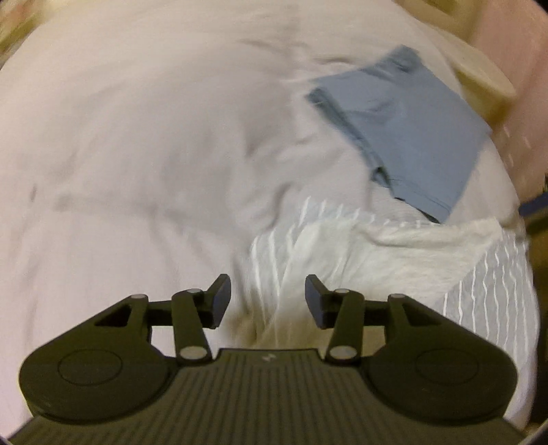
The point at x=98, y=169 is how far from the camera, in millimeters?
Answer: The range from the camera to the point at x=98, y=169 is 222mm.
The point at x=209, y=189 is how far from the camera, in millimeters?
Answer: The range from the camera to the point at x=209, y=189 is 223mm.
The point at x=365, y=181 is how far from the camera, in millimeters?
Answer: The range from the camera to the point at x=365, y=181 is 247mm.
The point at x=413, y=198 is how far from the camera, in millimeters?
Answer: The range from the camera to the point at x=413, y=198 is 232mm.
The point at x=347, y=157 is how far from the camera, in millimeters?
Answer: The range from the camera to the point at x=347, y=157 is 258mm.
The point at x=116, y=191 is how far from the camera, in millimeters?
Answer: The range from the camera to the point at x=116, y=191 is 218mm.
